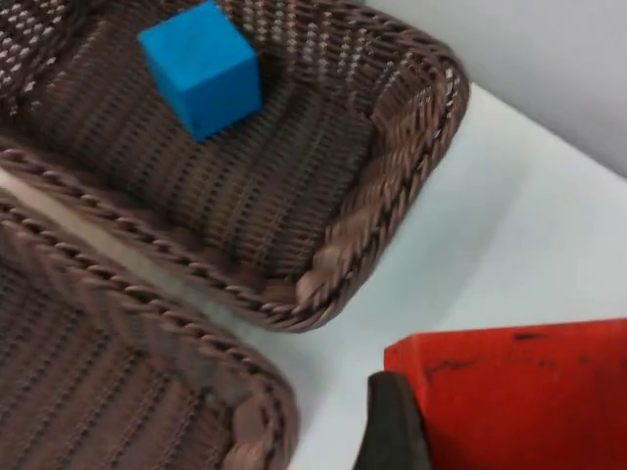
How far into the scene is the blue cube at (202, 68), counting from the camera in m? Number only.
0.336
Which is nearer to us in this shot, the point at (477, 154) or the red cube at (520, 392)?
red cube at (520, 392)
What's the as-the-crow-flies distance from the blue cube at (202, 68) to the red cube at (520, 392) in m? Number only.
0.285
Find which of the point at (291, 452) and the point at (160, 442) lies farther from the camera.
point at (160, 442)
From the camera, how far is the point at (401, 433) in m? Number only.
0.090
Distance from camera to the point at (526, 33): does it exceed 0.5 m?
no
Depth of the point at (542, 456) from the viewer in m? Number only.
0.096
